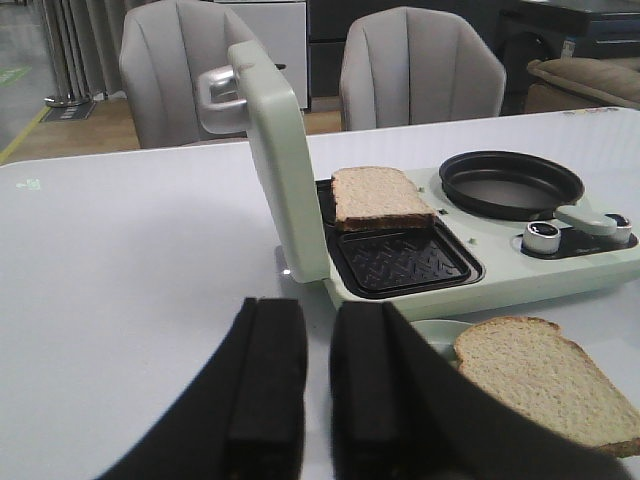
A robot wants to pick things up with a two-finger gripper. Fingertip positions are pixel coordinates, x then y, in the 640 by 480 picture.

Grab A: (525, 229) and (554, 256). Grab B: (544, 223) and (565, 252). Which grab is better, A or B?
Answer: A

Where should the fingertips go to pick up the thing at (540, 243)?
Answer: [[521, 226], [551, 261]]

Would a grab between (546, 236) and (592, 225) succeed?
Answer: Yes

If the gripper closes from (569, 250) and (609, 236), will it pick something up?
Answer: Yes

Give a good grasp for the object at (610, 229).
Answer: [[549, 219], [615, 256]]

